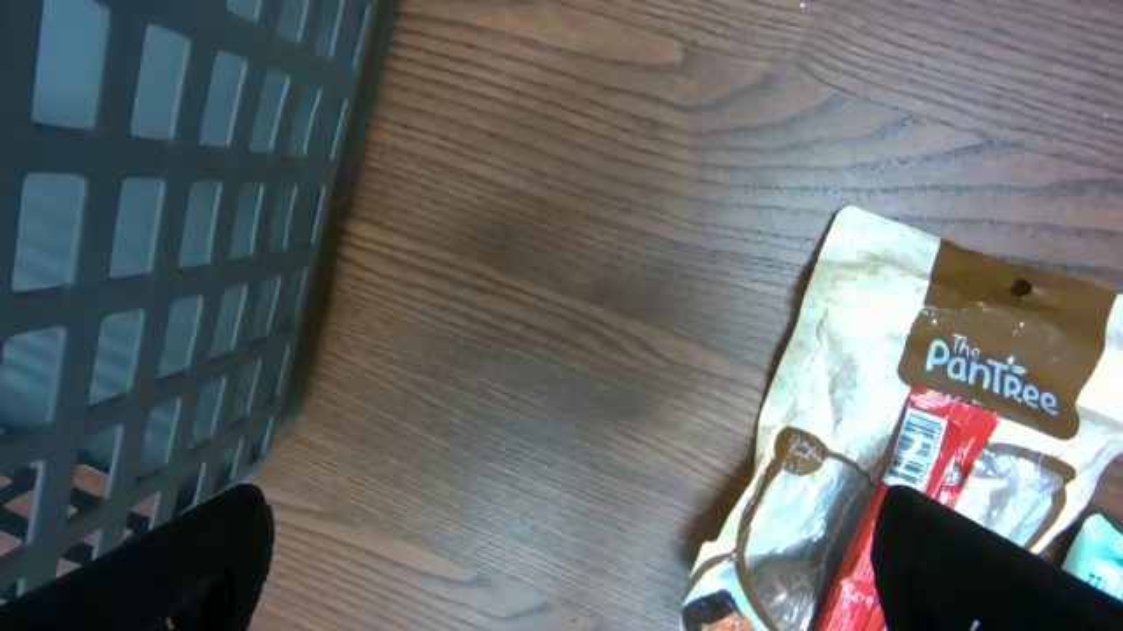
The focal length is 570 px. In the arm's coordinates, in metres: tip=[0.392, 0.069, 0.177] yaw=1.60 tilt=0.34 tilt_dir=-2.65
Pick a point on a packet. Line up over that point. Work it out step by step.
Packet: pixel (957, 326)
Going straight down, the gripper lands at: (620, 332)
Gap right in the image ≈ 0.137 m
Gap up in the image ≈ 0.012 m
Image right, in the arm's axes = (cos(yaw), sin(yaw)) = (cos(1.60), sin(1.60)) = (-0.029, 1.000)
Image up, in the arm's axes = (-sin(yaw), cos(yaw)) = (-1.000, -0.029)
Move = gap right · image right + gap up · image up = 0.137 · (-0.029, 1.000) + 0.012 · (-1.000, -0.029) = (-0.016, 0.137) m
Target = tip + move = (0.392, 0.069) + (-0.016, 0.137) = (0.376, 0.206) m
Distance to move = √((-0.016)² + 0.137²) = 0.138 m
Already lined up (within 0.02 m)? 0.138 ≥ 0.02, so no
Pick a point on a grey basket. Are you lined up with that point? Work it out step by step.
Grey basket: pixel (181, 102)
Going straight down, the gripper lands at: (620, 332)
Gap right in the image ≈ -0.102 m
Gap up in the image ≈ 0.078 m
Image right, in the arm's axes = (cos(yaw), sin(yaw)) = (cos(1.60), sin(1.60)) = (-0.029, 1.000)
Image up, in the arm's axes = (-sin(yaw), cos(yaw)) = (-1.000, -0.029)
Move = gap right · image right + gap up · image up = -0.102 · (-0.029, 1.000) + 0.078 · (-1.000, -0.029) = (-0.075, -0.104) m
Target = tip + move = (0.392, 0.069) + (-0.075, -0.104) = (0.317, -0.035) m
Distance to move = √((-0.075)² + (-0.104)²) = 0.128 m
Lined up (within 0.02 m)? 0.128 ≥ 0.02, so no
